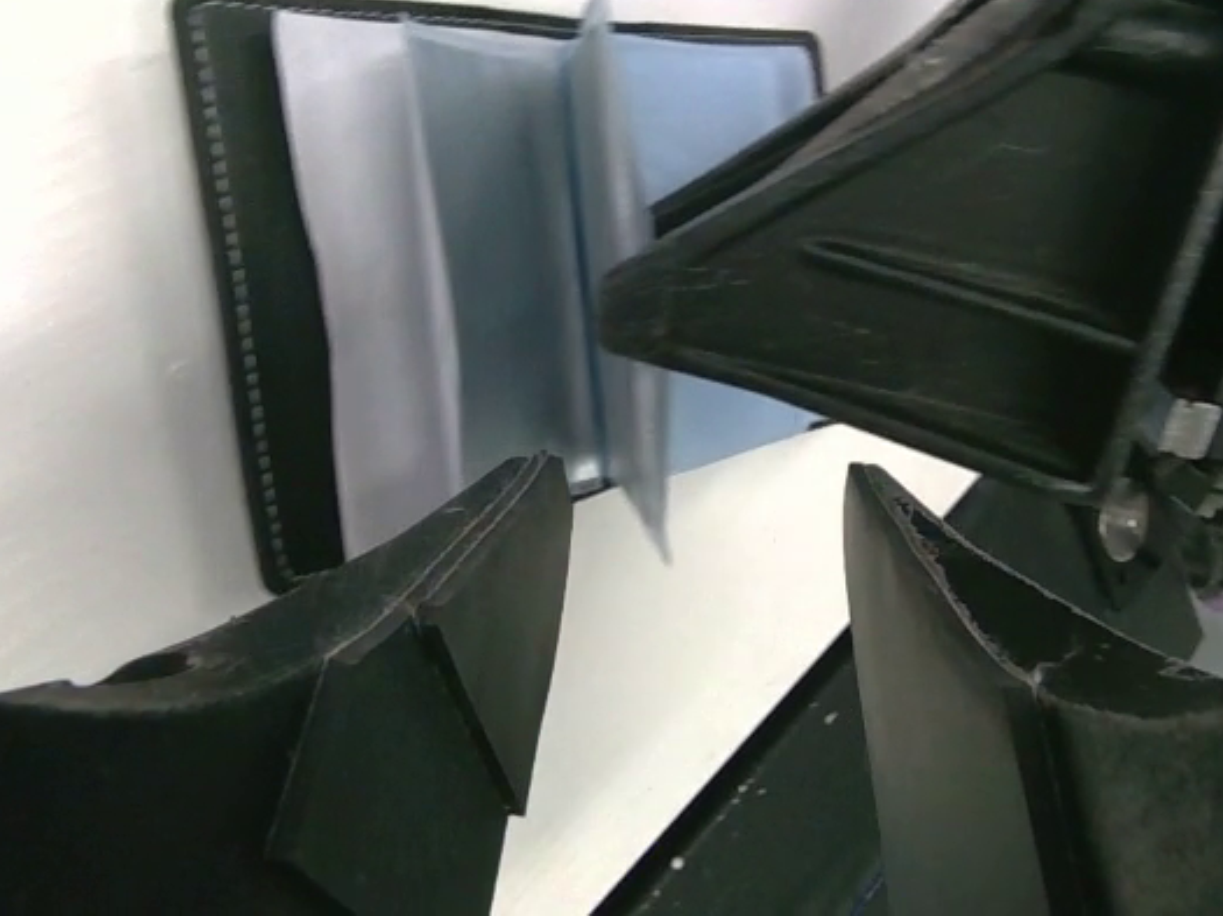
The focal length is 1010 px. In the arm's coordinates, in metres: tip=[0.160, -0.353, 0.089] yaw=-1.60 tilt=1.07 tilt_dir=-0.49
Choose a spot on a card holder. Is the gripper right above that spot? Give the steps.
Card holder: at (441, 145)
Spot straight below the gripper: (477, 450)
Error right in the picture: about -0.011 m
Error up in the picture: about 0.061 m
Picture right, in the arm's axes = (cos(yaw), sin(yaw)) = (cos(-1.60), sin(-1.60)) = (-0.029, -1.000)
Picture up, in the arm's axes = (-sin(yaw), cos(yaw)) = (1.000, -0.029)
Move = error right * picture right + error up * picture up = -0.011 * (-0.029, -1.000) + 0.061 * (1.000, -0.029) = (0.061, 0.009) m
Goal = tip + move = (0.160, -0.353) + (0.061, 0.009) = (0.221, -0.344) m
Length of the move = sqrt(0.061^2 + 0.009^2) = 0.062 m
Lined up (within 0.02 m)? 0.062 >= 0.02, so no
